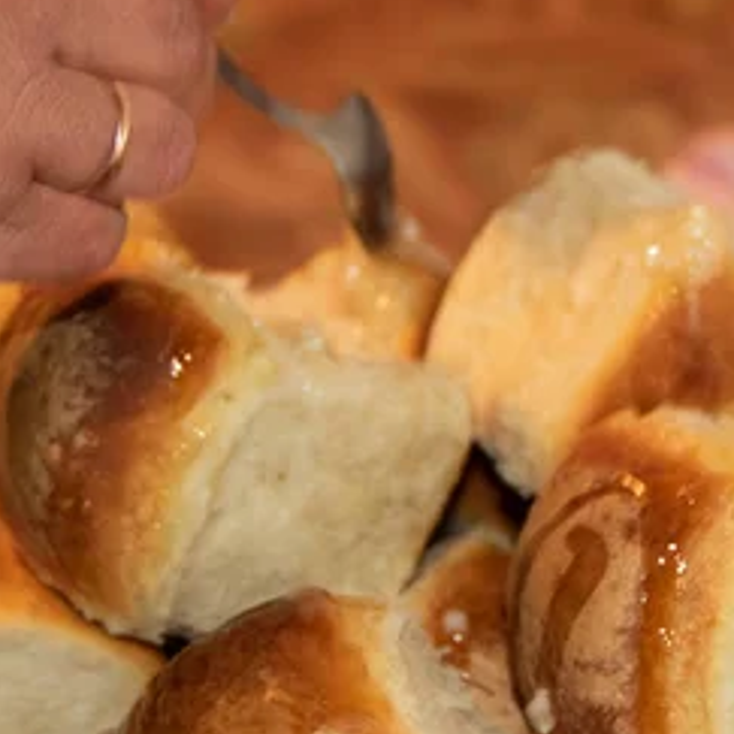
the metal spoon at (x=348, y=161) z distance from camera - 47cm.
